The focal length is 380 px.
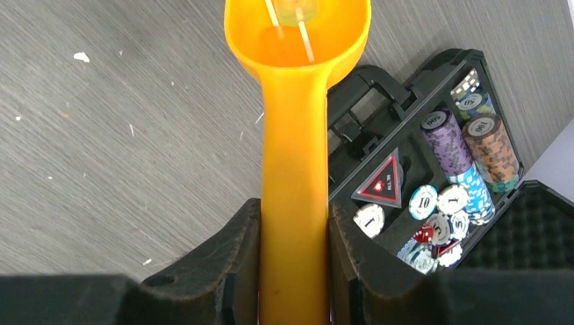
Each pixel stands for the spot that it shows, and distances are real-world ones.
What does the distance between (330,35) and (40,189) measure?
277mm

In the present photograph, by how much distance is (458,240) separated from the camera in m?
0.447

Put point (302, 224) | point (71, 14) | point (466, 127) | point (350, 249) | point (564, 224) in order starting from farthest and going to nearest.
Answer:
1. point (564, 224)
2. point (466, 127)
3. point (71, 14)
4. point (302, 224)
5. point (350, 249)

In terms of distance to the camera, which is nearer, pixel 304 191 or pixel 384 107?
pixel 304 191

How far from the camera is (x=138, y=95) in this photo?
31.4 cm

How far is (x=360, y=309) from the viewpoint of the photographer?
0.059m

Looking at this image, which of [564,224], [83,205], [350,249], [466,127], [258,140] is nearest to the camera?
[350,249]

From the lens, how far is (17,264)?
31.2cm

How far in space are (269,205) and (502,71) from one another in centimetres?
49.7

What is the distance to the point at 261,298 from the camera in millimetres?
114

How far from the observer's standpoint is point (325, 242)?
11.6cm

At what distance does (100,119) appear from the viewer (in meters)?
0.307

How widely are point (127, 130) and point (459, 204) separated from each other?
357 mm

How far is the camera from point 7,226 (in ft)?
0.987

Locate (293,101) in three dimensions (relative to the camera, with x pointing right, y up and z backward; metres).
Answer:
(0.002, 0.020, -0.122)

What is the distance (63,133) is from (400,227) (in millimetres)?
333

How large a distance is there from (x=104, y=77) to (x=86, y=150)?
0.198ft

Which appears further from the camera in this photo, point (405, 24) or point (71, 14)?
point (405, 24)

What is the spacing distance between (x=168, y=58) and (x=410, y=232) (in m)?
0.306

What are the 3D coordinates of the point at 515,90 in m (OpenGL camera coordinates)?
(0.322, 0.102, -0.516)

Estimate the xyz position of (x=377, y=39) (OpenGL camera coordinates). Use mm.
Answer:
(96, 130, -396)

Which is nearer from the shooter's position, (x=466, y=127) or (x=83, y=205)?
(x=83, y=205)

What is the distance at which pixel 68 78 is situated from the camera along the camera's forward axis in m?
0.290
